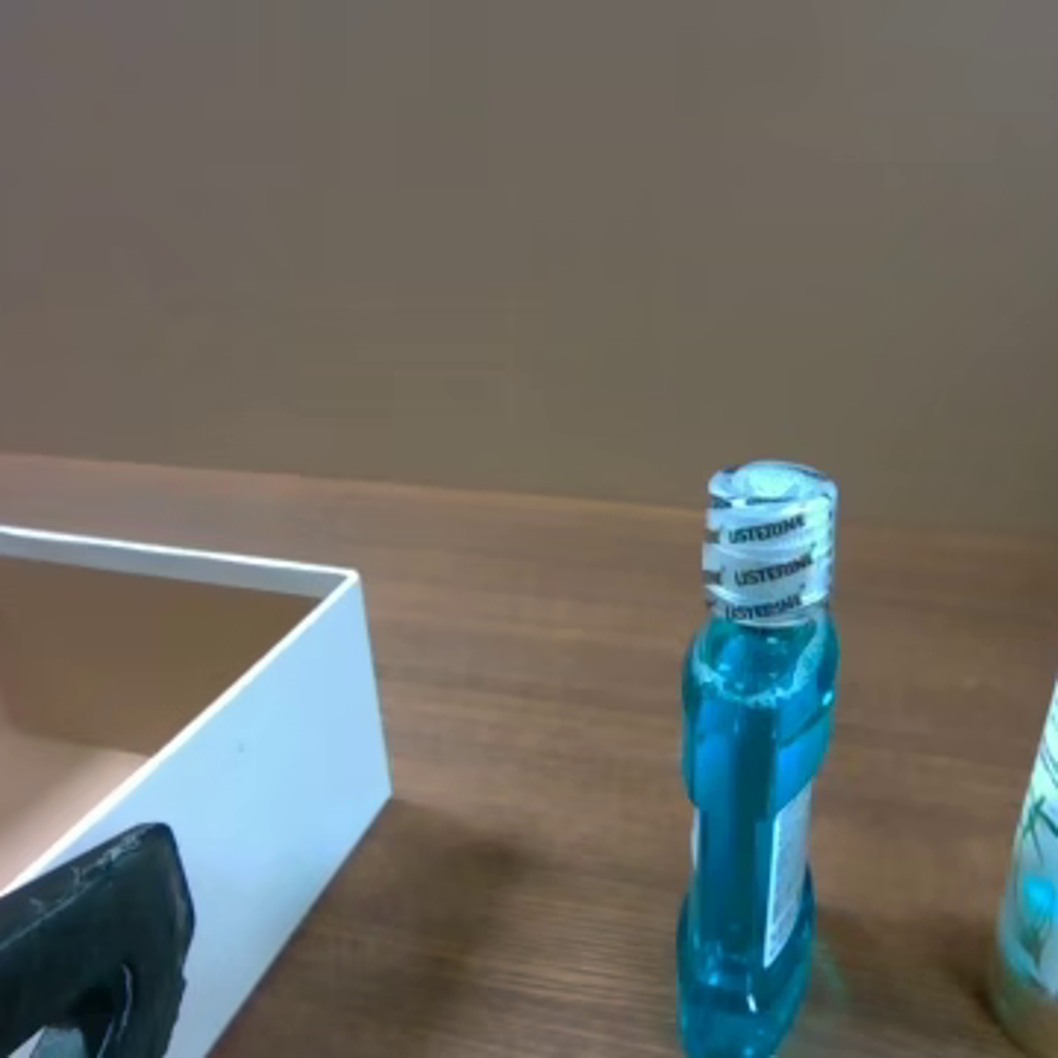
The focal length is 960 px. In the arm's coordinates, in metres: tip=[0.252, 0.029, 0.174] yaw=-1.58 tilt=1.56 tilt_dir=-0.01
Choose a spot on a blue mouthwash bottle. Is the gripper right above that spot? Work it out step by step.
Blue mouthwash bottle: at (765, 656)
Going straight down, the gripper lands: below the image
Gap right in the image ≈ 0.023 m
Gap up in the image ≈ 0.120 m
Image right, in the arm's axes = (cos(yaw), sin(yaw)) = (cos(-1.58), sin(-1.58)) = (-0.009, -1.000)
Image up, in the arm's axes = (-sin(yaw), cos(yaw)) = (1.000, -0.009)
Move = gap right · image right + gap up · image up = 0.023 · (-0.009, -1.000) + 0.120 · (1.000, -0.009) = (0.120, -0.024) m
New position = tip + move = (0.252, 0.029) + (0.120, -0.024) = (0.372, 0.005) m
Distance to move = √(0.120² + (-0.024)²) = 0.122 m
Lined up (within 0.02 m)? 0.122 ≥ 0.02, so no
